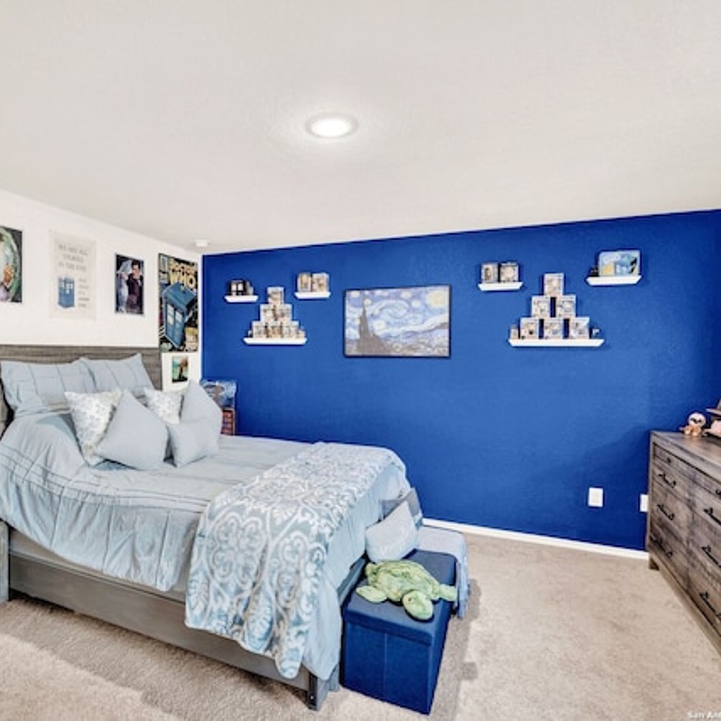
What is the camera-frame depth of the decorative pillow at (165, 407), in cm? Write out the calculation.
Edge pixels: (144, 398), (182, 398)
Real size parallel to the image plane ≈ 25.4 cm
Apparent size = 182 − 144 = 38 px
Focal length ≈ 480 px
Distance = focal length × real size / apparent size = 480 × 25.4 / 38 = 320.8 cm
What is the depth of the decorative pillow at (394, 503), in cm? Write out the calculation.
Edge pixels: (381, 507), (421, 507)
Real size parallel to the image plane ≈ 24.3 cm
Apparent size = 421 − 381 = 40 px
Distance = focal length × real size / apparent size = 480 × 24.3 / 40 = 291.6 cm
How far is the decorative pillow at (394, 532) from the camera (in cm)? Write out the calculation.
Edge pixels: (367, 557), (416, 520)
Real size parallel to the image plane ≈ 30.4 cm
Apparent size = √((416 − 367)² + (557 − 520)²) = 61 px
Distance = focal length × real size / apparent size = 480 × 30.4 / 61 = 239.2 cm
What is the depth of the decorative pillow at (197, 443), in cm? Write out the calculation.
Edge pixels: (169, 443), (219, 443)
Real size parallel to the image plane ≈ 29.9 cm
Apparent size = 219 − 169 = 50 px
Distance = focal length × real size / apparent size = 480 × 29.9 / 50 = 287.0 cm
